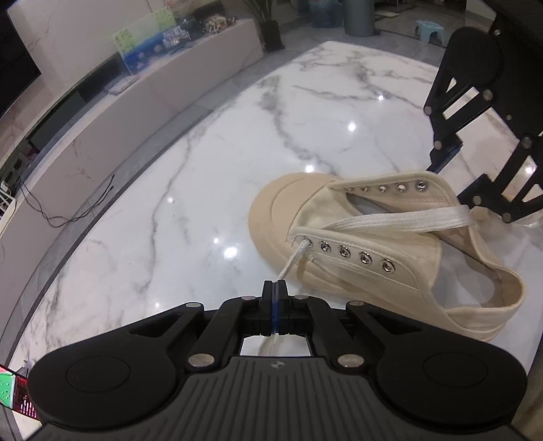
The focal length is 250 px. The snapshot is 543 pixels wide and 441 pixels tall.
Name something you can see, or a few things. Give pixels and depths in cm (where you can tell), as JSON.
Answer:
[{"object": "white marble table", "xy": [203, 190], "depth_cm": 31.8}, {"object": "cream canvas shoe", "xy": [374, 244], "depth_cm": 13.3}, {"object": "long low white cabinet", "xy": [135, 101], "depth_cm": 103.0}, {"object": "cable", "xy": [70, 220]}]

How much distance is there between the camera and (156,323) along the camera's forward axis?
0.257 ft

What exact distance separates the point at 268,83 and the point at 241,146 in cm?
18.4

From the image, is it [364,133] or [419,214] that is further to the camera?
[364,133]

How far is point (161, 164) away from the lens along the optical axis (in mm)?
374

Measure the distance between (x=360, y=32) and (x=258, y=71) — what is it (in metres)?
0.869

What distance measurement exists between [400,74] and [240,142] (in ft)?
1.111

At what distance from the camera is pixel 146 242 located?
11.61 inches

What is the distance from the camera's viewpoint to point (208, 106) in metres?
1.223

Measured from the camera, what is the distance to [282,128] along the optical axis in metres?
0.349

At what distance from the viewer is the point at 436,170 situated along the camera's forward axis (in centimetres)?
16.9

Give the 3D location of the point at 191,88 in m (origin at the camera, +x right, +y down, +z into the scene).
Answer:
(-0.442, -0.726, 1.220)

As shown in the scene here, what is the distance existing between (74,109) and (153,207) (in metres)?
1.288

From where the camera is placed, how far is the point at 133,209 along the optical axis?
335 millimetres

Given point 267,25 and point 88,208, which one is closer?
point 88,208

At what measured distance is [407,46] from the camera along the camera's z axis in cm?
126.9

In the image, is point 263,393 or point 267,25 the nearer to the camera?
point 263,393

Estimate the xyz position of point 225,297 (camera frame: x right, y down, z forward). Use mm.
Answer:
(-44, 74, 235)
